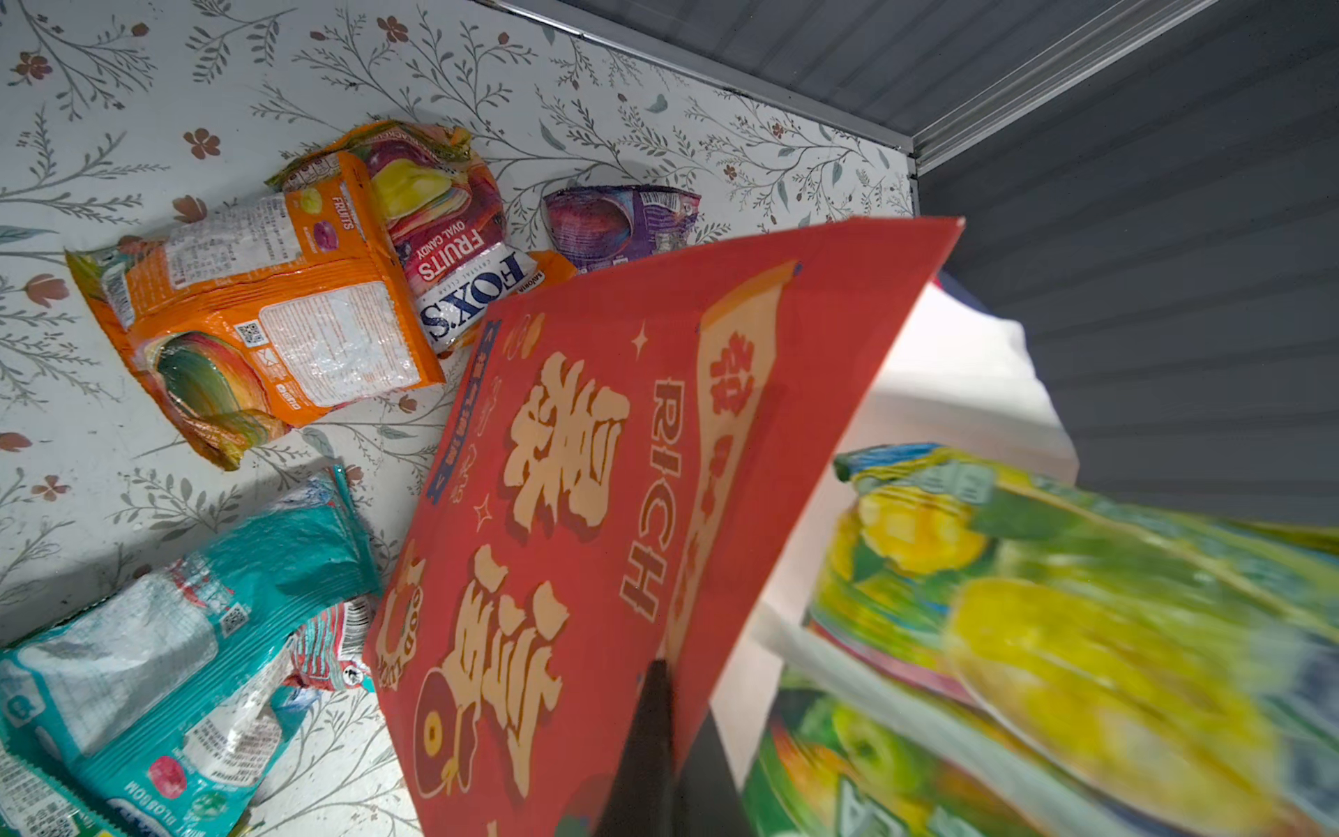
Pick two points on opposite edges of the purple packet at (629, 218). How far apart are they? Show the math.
Real span ≈ 13.0 cm
Endpoints: (550, 235), (698, 204)
Span in pixels = √((698 - 550)² + (235 - 204)²) = 151 px
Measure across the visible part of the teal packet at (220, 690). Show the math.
Real span ≈ 11.3 cm
Endpoints: (153, 572), (266, 772)
Span in pixels = √((266 - 153)² + (772 - 572)²) = 230 px
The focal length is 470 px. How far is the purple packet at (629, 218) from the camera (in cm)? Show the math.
Depth = focal length · real span / span in pixels = 470 · 13.0 / 151 = 40.5 cm
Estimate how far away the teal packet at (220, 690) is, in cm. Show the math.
Depth = focal length · real span / span in pixels = 470 · 11.3 / 230 = 23.1 cm
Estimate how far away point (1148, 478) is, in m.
0.50
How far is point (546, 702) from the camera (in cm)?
11.1
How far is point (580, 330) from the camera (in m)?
0.17
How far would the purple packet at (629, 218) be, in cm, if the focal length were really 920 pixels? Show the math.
Depth = focal length · real span / span in pixels = 920 · 13.0 / 151 = 79.2 cm
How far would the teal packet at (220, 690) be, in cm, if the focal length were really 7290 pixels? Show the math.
Depth = focal length · real span / span in pixels = 7290 · 11.3 / 230 = 358.2 cm
